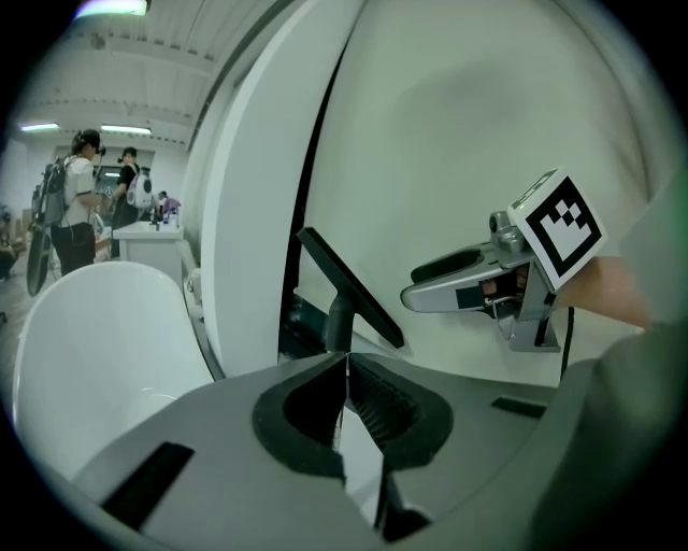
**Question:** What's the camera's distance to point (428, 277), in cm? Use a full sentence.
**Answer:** By my estimate, point (428, 277) is 20.8 centimeters from the camera.

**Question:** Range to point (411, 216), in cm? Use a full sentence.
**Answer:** The range from the camera to point (411, 216) is 27.7 centimeters.

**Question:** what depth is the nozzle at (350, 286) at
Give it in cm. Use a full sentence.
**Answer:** Measured from the camera, the nozzle at (350, 286) is 24.6 centimeters away.

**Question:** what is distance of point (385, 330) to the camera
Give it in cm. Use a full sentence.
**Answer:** Point (385, 330) sits 26.9 centimeters from the camera.

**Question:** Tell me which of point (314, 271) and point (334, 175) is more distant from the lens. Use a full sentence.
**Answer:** Of point (314, 271) and point (334, 175), the camera is farther from point (314, 271).

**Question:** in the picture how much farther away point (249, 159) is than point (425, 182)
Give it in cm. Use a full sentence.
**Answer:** From the camera, point (249, 159) is more distant than point (425, 182) by 4.1 centimeters.

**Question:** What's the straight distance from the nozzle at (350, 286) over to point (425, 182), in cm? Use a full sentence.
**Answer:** The nozzle at (350, 286) and point (425, 182) sit about 22.9 centimeters from each other.

